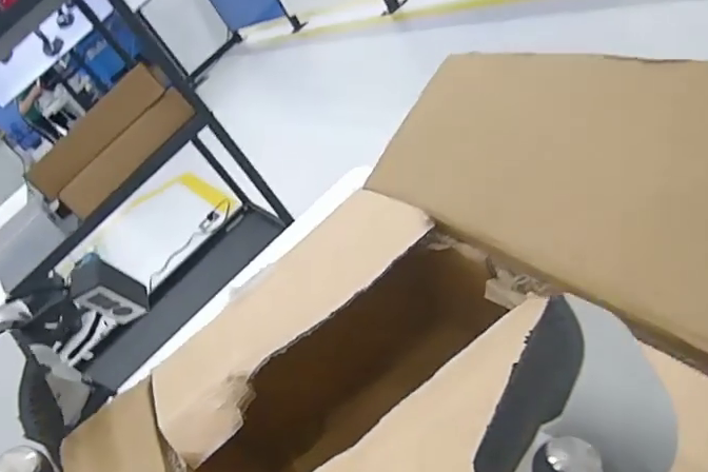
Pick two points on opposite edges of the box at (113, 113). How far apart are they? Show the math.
Actual size ~ 29.2 cm
Edge pixels: (37, 189), (156, 72)
Size in pixels = sqrt((156 - 37)**2 + (189 - 72)**2) = 167 px
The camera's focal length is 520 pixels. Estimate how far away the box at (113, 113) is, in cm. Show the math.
Depth = focal length * actual size / size in pixels = 520 * 29.2 / 167 = 90.9 cm
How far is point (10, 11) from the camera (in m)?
0.79
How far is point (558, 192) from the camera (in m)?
0.26
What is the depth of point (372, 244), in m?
0.35
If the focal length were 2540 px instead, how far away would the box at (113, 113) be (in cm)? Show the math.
Depth = focal length * actual size / size in pixels = 2540 * 29.2 / 167 = 444.1 cm
